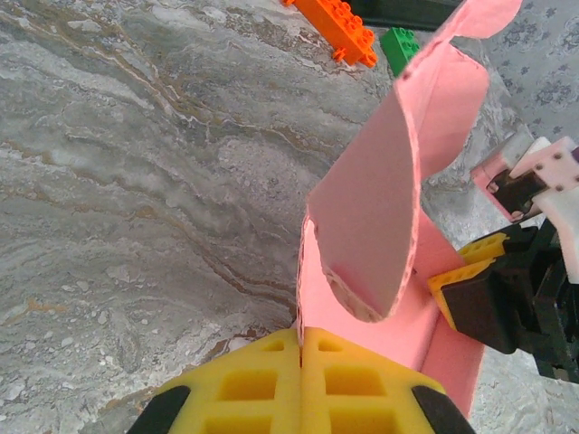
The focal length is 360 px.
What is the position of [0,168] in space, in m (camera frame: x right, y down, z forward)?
(-0.130, -0.022, 0.156)

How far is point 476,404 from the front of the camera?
0.280 metres

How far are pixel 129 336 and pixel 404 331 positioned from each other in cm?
17.1

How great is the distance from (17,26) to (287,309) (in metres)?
0.207

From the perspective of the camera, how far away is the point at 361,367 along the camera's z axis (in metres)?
0.070

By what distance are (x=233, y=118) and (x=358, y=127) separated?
4.83 inches

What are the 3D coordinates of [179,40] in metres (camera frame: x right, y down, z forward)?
(-0.076, -0.117, 0.233)

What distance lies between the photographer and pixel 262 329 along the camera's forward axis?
20.1cm

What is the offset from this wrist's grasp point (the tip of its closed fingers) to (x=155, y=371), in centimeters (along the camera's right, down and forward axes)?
(-6.6, 3.7, 7.2)

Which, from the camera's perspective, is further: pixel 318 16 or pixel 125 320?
pixel 318 16

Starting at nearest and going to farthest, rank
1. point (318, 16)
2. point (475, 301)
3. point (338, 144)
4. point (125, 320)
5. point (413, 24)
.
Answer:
point (125, 320), point (475, 301), point (338, 144), point (318, 16), point (413, 24)

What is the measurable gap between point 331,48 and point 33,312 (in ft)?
0.991

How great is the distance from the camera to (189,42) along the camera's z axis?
23.7cm

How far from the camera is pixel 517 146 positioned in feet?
0.602

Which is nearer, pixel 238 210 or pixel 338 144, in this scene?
pixel 238 210

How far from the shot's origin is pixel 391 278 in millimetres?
66

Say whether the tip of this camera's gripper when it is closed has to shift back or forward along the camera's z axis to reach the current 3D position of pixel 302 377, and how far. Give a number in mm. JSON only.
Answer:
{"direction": "back", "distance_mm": 27}

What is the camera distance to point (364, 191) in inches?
2.71

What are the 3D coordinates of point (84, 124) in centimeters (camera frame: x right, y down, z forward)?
(-10.8, -4.8, 18.2)

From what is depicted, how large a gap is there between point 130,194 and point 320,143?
14.8cm

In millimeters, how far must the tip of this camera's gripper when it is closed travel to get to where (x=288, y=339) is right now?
13

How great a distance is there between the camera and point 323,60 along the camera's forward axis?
1.028 feet

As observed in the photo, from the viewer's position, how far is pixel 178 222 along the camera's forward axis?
0.193 m

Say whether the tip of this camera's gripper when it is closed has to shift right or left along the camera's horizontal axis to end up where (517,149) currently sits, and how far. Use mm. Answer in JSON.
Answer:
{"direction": "right", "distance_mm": 115}

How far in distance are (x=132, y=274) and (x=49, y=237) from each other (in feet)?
0.129

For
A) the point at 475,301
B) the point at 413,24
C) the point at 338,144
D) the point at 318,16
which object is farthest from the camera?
the point at 413,24

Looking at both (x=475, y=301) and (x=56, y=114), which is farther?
(x=475, y=301)
